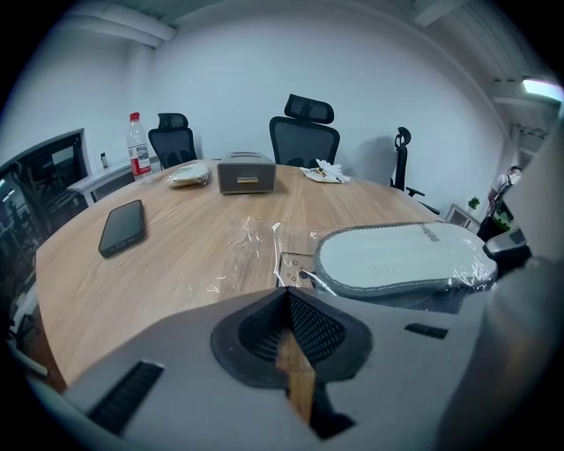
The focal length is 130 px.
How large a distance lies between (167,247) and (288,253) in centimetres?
14.6

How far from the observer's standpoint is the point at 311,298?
0.284 ft

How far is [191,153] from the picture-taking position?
1.108 metres

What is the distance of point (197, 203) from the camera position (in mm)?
221

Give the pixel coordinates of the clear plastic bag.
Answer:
[250, 243]

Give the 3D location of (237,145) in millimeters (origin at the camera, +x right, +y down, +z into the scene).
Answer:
(-497, -824, 1251)

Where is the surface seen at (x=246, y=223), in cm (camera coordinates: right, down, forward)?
(-5.5, 0.0, 18.8)

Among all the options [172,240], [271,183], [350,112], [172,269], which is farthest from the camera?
[350,112]

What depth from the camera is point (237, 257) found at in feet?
0.441

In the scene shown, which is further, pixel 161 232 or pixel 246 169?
pixel 246 169

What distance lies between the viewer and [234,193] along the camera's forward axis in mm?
271

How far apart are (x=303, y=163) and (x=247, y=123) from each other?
0.822 meters

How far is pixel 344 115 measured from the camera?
3.296 feet

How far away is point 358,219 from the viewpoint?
9.32 inches

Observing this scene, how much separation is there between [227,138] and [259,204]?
4.641 feet

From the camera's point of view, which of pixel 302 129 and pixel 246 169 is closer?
pixel 246 169

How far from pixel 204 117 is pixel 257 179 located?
5.110ft

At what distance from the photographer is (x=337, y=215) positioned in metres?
0.241
